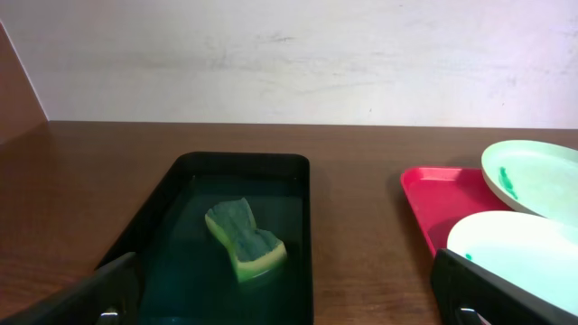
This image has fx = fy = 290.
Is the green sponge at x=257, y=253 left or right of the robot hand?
Left.
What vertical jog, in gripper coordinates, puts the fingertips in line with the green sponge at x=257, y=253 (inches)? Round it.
Down 6 in.
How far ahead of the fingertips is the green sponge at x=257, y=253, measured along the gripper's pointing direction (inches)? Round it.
6 in.
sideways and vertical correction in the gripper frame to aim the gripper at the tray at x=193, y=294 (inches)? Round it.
Left 4 in and down 6 in.
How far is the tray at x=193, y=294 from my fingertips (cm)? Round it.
22 cm.
